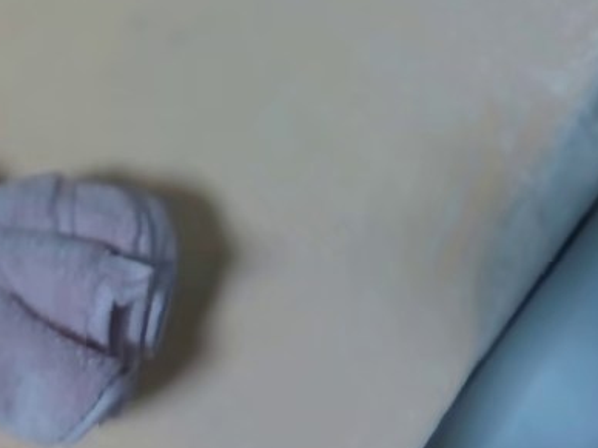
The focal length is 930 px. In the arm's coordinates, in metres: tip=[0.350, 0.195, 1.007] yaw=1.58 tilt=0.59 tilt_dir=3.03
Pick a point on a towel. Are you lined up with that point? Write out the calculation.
Towel: pixel (53, 288)
Spot straight below the gripper: (210, 329)
Offset right in the image ≈ -0.059 m
Offset up in the image ≈ 0.017 m
Image right, in the arm's axes = (cos(yaw), sin(yaw)) = (cos(1.58), sin(1.58)) = (-0.009, 1.000)
Image up, in the arm's axes = (-sin(yaw), cos(yaw)) = (-1.000, -0.009)
Move = offset right · image right + offset up · image up = -0.059 · (-0.009, 1.000) + 0.017 · (-1.000, -0.009) = (-0.016, -0.059) m
Goal = tip + move = (0.350, 0.195) + (-0.016, -0.059) = (0.334, 0.136) m
Length of the move = √((-0.016)² + (-0.059)²) = 0.061 m
Lined up (within 0.02 m)? 0.061 ≥ 0.02, so no
